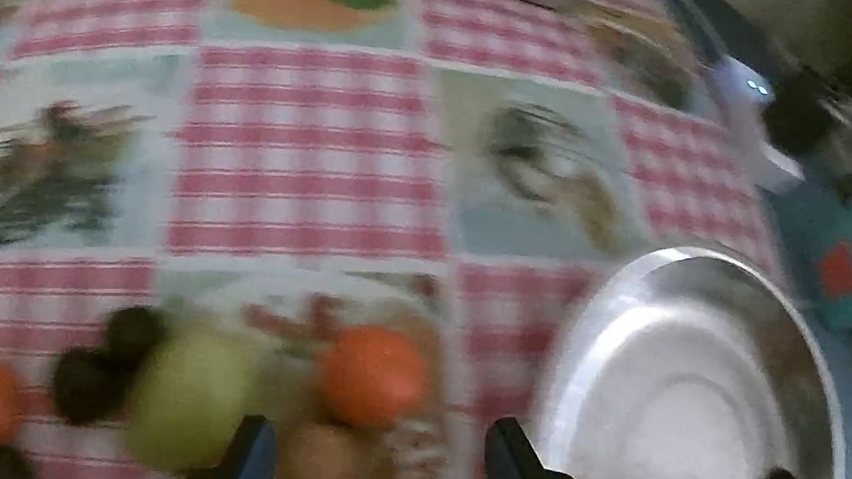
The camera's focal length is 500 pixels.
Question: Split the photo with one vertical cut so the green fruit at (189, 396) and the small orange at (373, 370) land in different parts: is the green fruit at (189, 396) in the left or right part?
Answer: left

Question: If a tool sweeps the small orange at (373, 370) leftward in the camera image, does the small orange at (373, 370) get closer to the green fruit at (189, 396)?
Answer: yes

